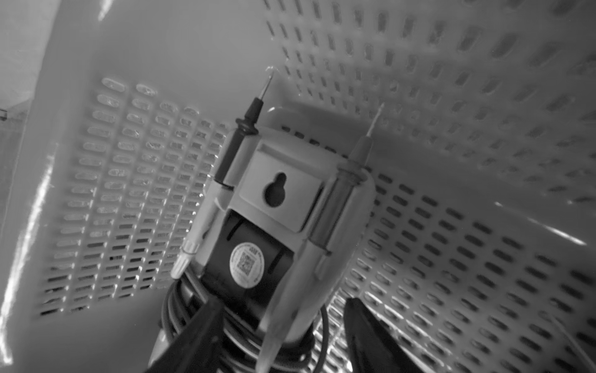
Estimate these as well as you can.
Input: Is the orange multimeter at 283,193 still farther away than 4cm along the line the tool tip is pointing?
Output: no
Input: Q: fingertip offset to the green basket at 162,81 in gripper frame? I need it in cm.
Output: 6.2 to the left / 8.5 up / 4.9 forward
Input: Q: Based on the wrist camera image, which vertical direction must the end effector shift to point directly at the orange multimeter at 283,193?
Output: up
